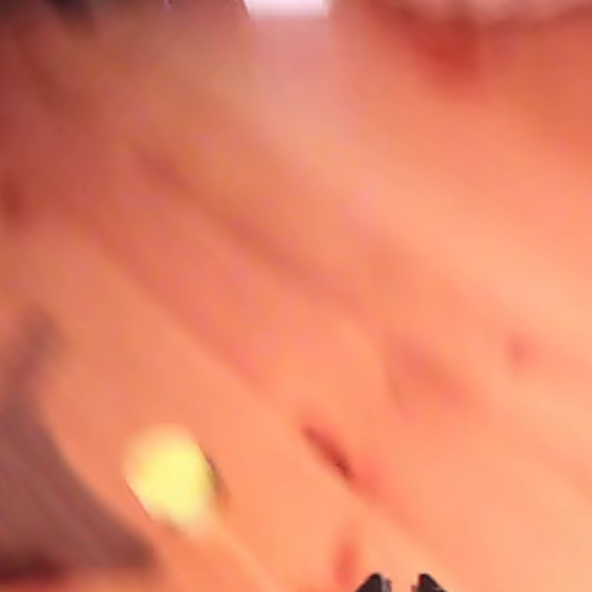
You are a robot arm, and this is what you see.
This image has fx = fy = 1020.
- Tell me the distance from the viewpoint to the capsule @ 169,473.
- The capsule @ 169,473 sits about 42.9 cm away.
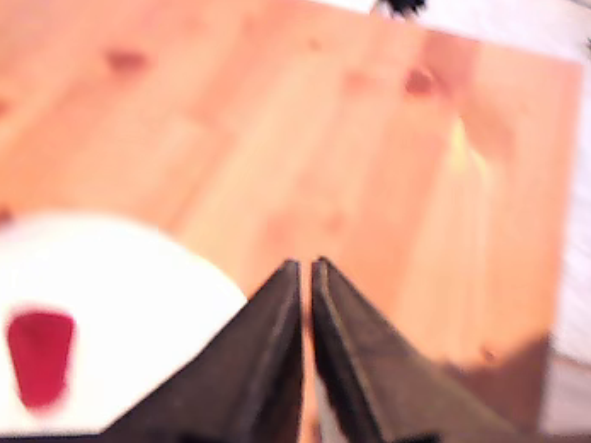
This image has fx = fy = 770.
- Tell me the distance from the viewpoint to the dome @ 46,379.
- The dome @ 46,379 sits about 30.0 cm away.
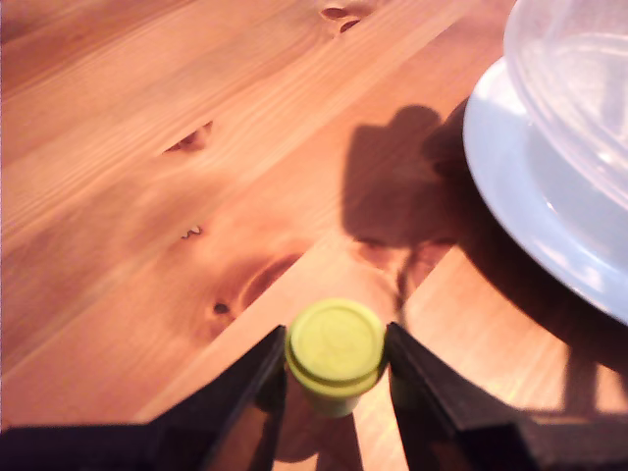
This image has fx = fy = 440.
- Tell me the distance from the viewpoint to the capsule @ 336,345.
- The capsule @ 336,345 sits about 12.2 cm away.
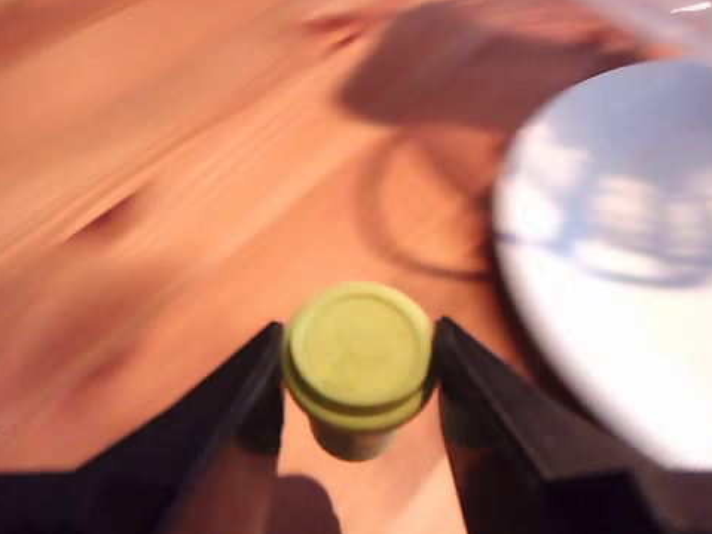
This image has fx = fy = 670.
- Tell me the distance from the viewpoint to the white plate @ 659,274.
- The white plate @ 659,274 sits about 22.6 cm away.
